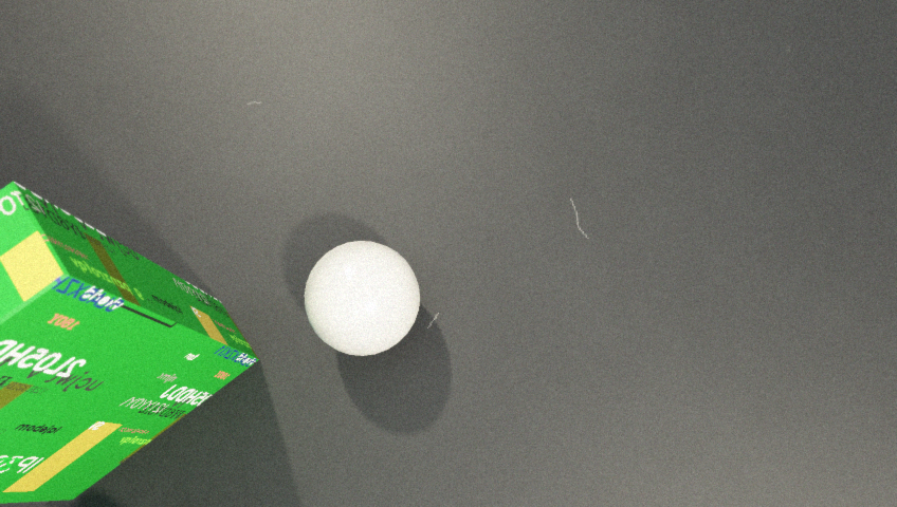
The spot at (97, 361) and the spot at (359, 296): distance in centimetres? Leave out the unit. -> 8.3
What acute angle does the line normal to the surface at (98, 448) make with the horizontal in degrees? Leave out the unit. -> 0
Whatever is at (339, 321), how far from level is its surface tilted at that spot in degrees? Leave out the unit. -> 38
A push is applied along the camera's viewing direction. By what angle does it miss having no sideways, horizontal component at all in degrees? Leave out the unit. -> 18
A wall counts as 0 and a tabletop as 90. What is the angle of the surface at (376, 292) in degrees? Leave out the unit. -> 65
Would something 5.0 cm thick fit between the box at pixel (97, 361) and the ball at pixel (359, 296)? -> No.
